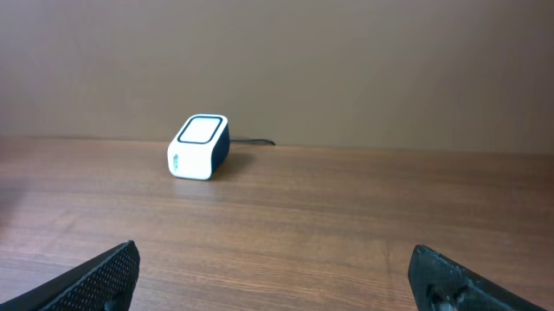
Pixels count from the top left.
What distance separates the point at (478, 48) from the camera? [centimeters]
The depth is 49.0 centimeters.
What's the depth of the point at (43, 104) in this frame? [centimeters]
About 71.4 centimeters from the camera.
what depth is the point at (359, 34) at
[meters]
The depth is 0.512 meters.
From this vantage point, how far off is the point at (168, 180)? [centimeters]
Approximately 52.1 centimeters.
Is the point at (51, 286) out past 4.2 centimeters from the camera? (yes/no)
Yes.
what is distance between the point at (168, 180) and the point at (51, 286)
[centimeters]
Around 48.1 centimeters.
